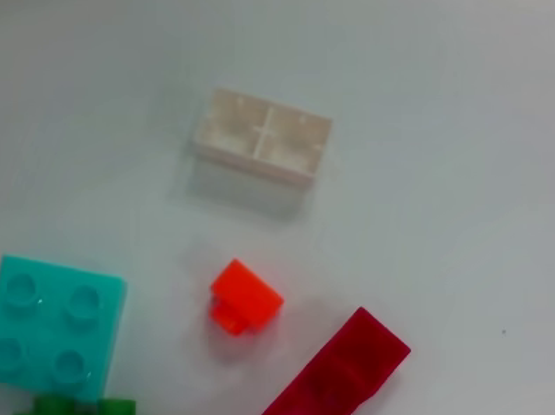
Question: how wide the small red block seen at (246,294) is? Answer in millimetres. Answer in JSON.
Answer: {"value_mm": 16}

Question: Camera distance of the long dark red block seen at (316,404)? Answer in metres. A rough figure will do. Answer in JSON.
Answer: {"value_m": 0.20}

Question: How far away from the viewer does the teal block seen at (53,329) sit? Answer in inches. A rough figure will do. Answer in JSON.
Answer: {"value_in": 8}

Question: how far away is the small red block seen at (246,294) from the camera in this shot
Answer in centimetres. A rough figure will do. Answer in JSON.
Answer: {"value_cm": 20}

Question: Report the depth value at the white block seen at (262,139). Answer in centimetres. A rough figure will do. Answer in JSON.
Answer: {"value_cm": 20}

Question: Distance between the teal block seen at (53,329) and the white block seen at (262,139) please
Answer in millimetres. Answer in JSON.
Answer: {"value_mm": 67}

